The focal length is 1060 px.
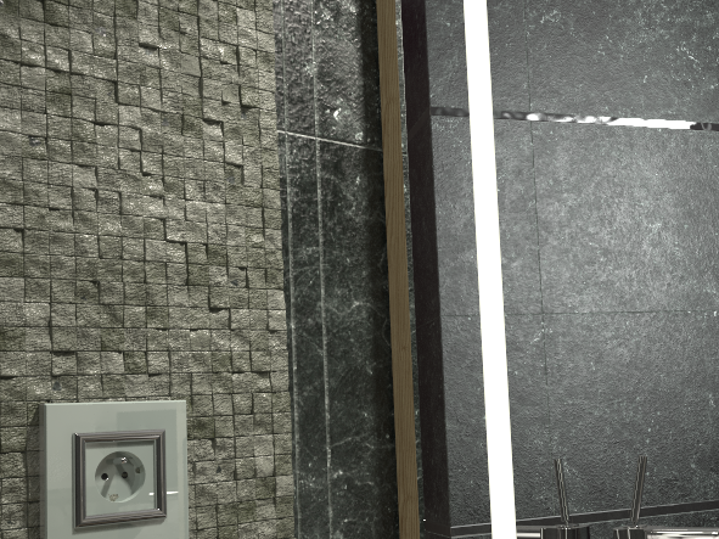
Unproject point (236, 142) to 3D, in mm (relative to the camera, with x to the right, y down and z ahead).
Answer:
(-116, -124, 1113)

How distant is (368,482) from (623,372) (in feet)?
1.30

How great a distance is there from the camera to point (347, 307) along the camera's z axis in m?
1.17

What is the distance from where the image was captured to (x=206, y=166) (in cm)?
109

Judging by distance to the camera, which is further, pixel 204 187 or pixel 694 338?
pixel 694 338

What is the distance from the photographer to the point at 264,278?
1.11 m

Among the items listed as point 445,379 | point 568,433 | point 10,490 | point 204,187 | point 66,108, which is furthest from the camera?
point 568,433

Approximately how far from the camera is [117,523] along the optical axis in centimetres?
97

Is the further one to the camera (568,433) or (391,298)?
(568,433)

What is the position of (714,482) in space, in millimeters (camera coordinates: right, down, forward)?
(495, 303, 1436)

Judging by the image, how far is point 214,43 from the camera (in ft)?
3.66

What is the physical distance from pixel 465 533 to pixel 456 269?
29 cm

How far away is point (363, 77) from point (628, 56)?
438 mm

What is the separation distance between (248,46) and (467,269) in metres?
0.33

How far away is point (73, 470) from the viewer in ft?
3.15

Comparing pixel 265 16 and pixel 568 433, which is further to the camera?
pixel 568 433

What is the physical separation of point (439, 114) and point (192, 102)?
277 mm

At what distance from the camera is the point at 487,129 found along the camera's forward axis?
49.8 inches

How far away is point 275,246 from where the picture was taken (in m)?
1.12

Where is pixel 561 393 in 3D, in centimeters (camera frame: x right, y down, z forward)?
(24, 15, 127)

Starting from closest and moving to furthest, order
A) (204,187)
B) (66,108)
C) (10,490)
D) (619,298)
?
(10,490) < (66,108) < (204,187) < (619,298)

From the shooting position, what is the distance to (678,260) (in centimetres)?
146

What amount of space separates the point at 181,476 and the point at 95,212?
9.7 inches
